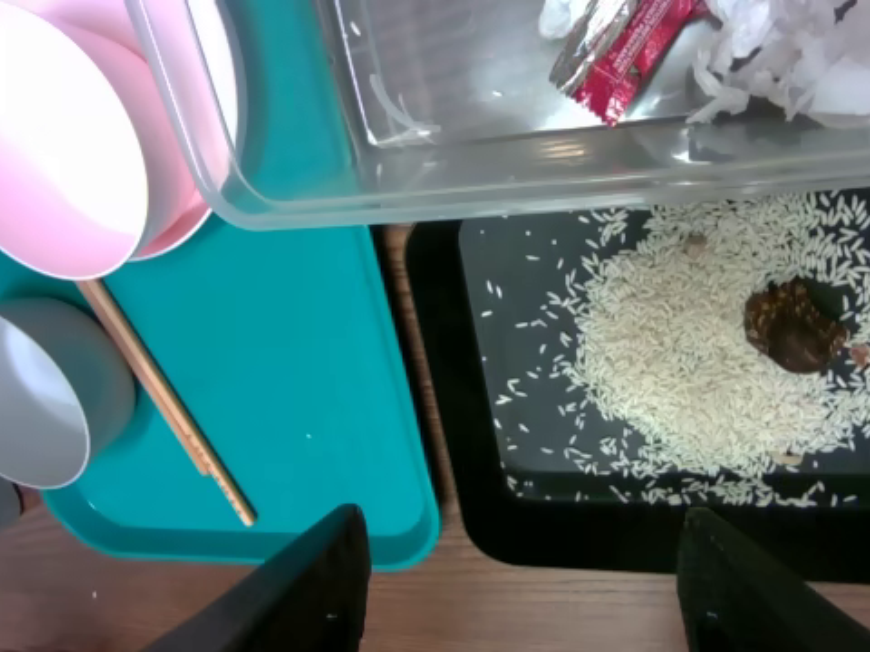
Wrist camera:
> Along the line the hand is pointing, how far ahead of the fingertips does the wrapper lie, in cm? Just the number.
15.2
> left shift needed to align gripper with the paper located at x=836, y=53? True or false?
false
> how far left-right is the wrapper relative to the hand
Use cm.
right 3.5
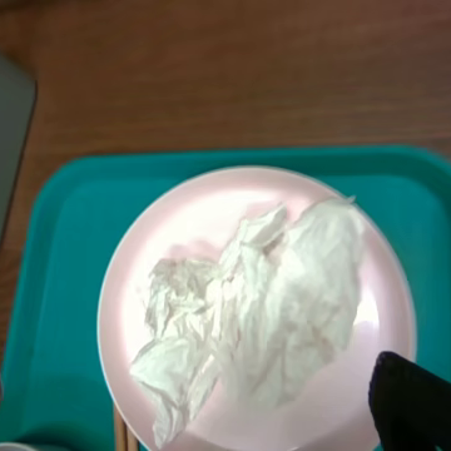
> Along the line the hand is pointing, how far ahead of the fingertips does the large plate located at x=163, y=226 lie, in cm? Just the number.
18.1
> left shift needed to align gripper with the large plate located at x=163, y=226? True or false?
true
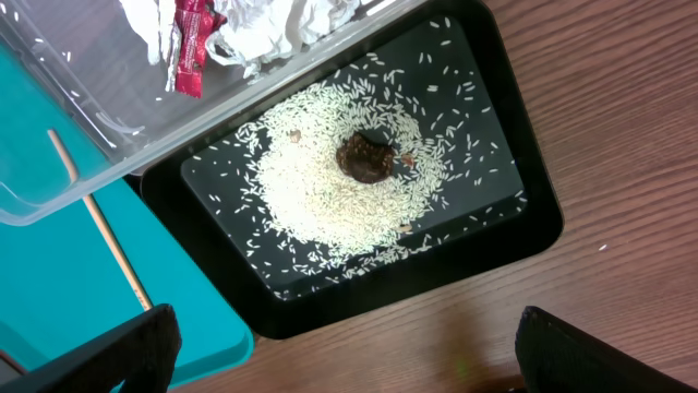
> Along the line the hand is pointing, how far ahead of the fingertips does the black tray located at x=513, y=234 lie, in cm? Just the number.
17.3
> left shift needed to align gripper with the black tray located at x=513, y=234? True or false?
false
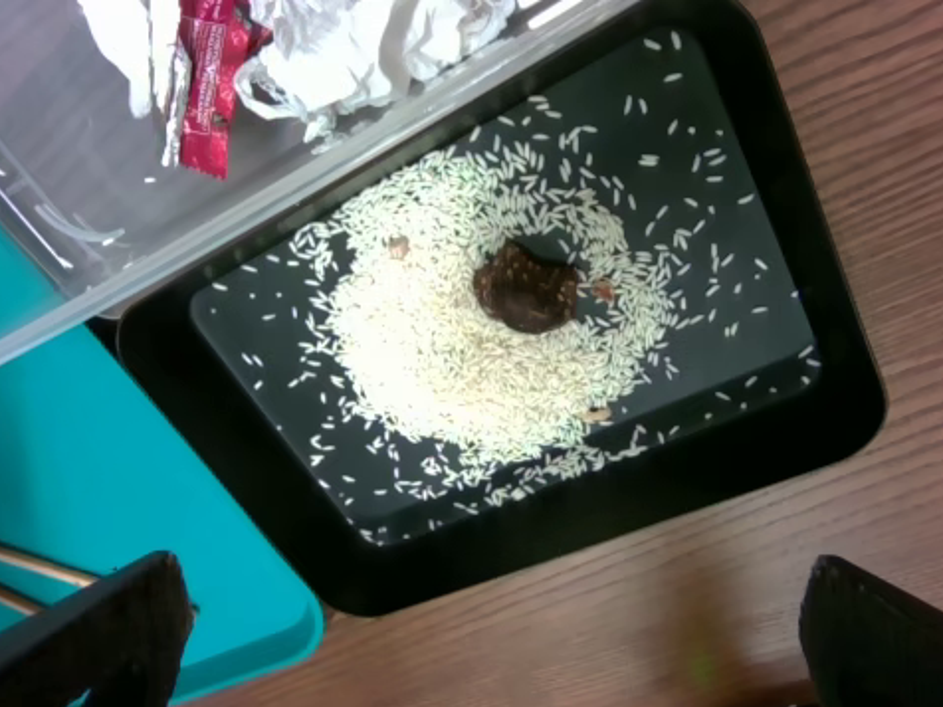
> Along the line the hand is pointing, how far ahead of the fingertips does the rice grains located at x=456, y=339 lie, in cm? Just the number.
19.3
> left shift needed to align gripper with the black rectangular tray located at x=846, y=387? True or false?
false
